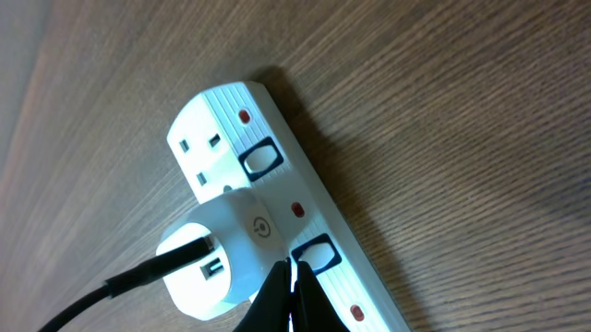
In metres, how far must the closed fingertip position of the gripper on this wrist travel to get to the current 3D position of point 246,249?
0.031

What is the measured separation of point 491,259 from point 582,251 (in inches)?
1.10

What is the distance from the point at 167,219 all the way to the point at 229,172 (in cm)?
10.9

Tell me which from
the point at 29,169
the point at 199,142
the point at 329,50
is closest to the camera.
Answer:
the point at 329,50

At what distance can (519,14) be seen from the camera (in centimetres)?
10.5

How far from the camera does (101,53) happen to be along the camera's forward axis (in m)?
0.251

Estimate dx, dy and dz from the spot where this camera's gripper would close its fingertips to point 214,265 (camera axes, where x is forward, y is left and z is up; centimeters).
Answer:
(3.3, 3.3, -0.8)

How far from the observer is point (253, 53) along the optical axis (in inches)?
6.63

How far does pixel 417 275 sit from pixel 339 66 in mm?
105

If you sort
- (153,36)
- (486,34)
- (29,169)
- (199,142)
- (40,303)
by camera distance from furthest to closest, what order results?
(40,303)
(29,169)
(153,36)
(199,142)
(486,34)

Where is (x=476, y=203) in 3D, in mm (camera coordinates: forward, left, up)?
(121, -75, -16)

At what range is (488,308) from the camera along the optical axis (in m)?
0.125

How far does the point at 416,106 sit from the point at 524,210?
5.7cm

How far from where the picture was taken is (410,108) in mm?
129

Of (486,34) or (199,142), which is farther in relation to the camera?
(199,142)

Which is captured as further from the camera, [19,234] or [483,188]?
[19,234]

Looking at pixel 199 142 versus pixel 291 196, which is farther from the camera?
pixel 199 142

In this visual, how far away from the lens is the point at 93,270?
326 mm

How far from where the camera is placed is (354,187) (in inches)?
5.86

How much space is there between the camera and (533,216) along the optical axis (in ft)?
0.367

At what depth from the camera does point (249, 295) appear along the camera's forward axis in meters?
0.128

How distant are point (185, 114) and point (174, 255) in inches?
3.32

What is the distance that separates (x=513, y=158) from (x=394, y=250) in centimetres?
6.4

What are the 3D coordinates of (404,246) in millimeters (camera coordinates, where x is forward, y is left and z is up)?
(140, -53, -38)

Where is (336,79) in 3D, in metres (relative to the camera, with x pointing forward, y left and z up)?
(0.145, -0.021, 0.041)

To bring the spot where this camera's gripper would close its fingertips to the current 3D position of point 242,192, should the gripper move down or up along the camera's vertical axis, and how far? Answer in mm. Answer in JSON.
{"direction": "up", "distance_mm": 23}

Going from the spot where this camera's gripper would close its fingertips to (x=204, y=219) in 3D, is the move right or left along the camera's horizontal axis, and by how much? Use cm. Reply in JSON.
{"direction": "left", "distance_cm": 3.7}
